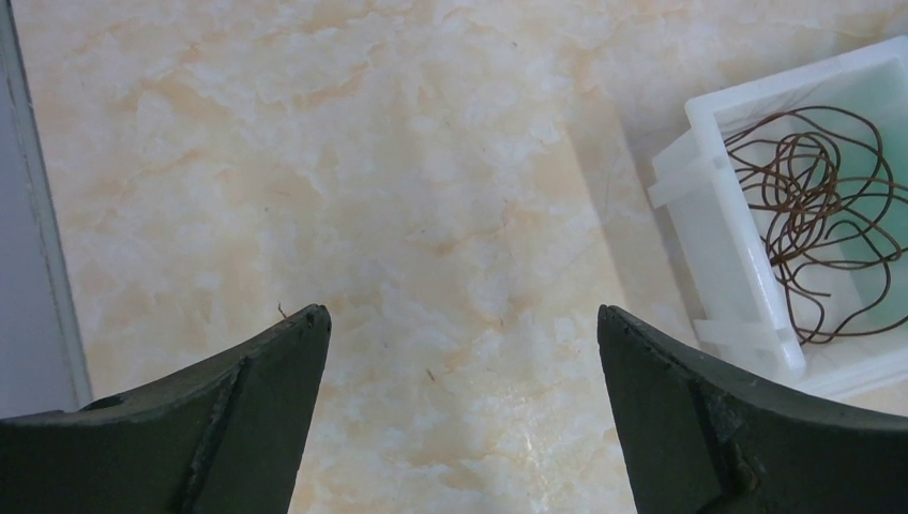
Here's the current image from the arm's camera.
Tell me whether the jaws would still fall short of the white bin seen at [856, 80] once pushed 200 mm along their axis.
No.

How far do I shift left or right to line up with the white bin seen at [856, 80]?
Right 207 mm.

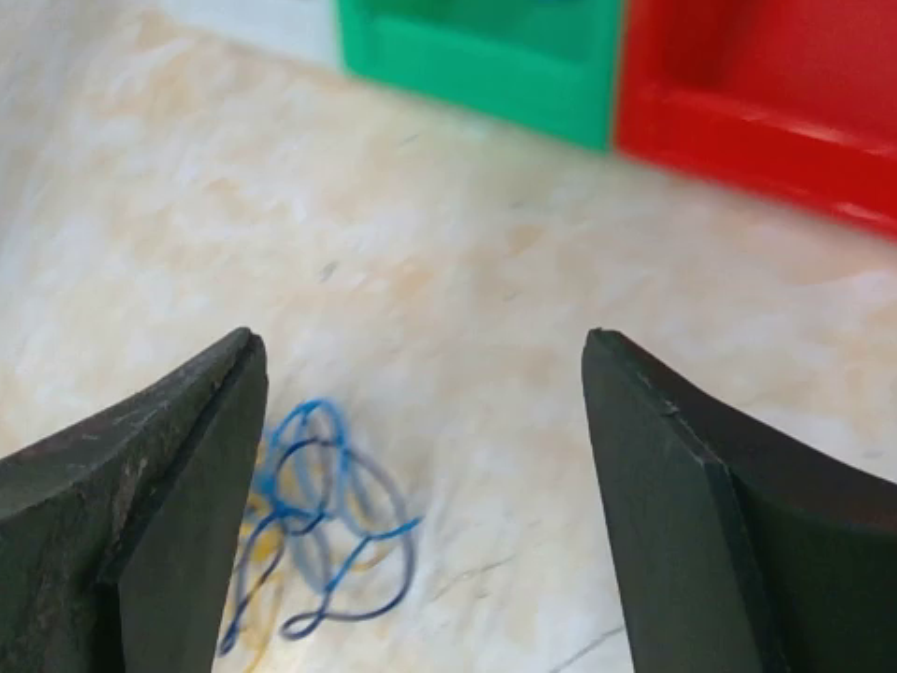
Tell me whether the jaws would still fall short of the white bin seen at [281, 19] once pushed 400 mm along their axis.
No.

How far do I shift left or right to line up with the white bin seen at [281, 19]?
Left 67 mm.

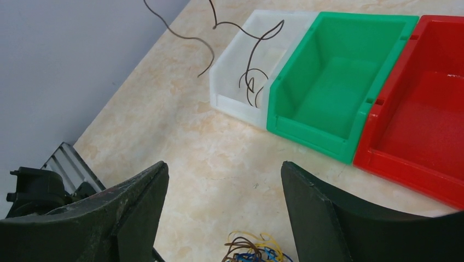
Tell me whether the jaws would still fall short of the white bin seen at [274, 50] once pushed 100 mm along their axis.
Yes.

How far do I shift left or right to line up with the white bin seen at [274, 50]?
Right 86 mm.

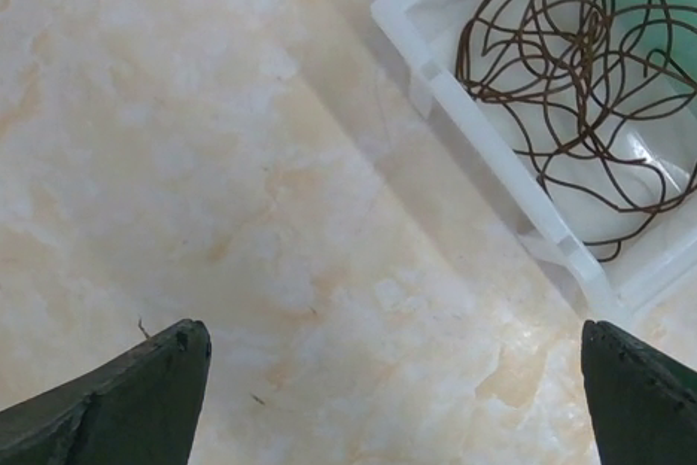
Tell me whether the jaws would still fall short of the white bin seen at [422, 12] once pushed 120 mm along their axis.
Yes.

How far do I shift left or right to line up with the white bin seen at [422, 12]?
Right 12 mm.

